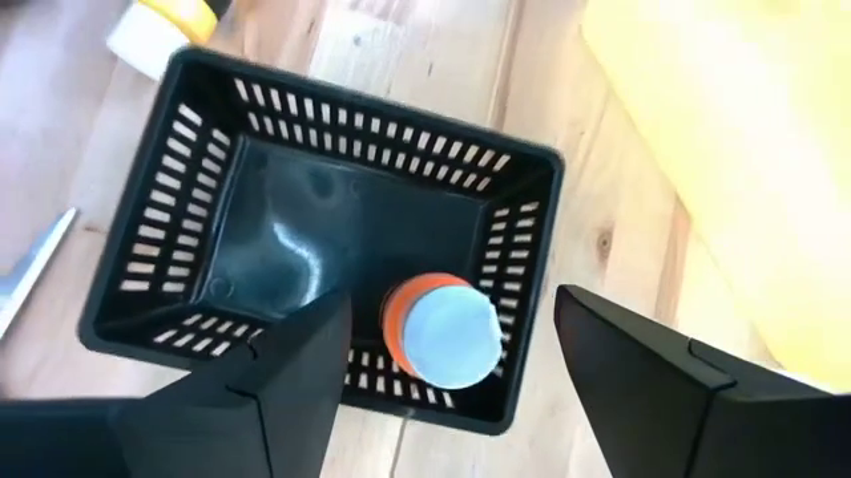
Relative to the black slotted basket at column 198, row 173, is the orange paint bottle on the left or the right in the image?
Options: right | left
right
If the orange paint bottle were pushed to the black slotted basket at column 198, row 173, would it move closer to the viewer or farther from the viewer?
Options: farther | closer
farther
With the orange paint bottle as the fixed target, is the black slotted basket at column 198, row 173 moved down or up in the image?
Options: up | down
down
